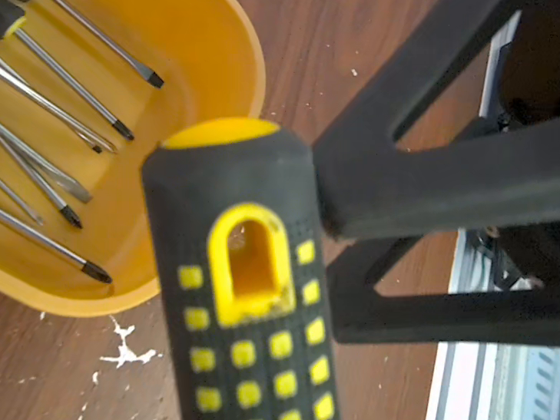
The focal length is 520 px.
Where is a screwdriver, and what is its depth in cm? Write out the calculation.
Location: (256, 349)
Edge pixels: (172, 352), (331, 338)
Size in pixels = sqrt((331 - 172)**2 + (352 - 338)**2) = 160 px
Physical size ~ 2.1 cm
Depth = focal length * physical size / size in pixels = 520 * 2.1 / 160 = 6.8 cm
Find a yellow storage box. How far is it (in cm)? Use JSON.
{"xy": [229, 23], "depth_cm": 27.0}
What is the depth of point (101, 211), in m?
0.265
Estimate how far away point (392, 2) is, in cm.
43.0
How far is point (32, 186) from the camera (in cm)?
25.2
